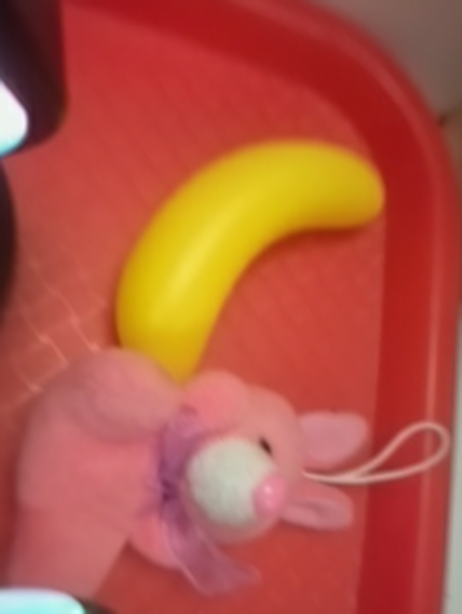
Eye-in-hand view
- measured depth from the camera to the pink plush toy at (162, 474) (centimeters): 11.3
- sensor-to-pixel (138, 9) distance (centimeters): 15.9
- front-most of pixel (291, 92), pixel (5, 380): pixel (5, 380)
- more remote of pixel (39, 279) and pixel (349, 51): pixel (349, 51)
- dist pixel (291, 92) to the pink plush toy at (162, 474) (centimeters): 12.2
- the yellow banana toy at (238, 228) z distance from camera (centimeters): 13.9
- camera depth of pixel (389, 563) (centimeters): 14.2
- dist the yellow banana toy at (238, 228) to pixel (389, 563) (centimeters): 9.6
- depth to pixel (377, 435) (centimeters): 15.5
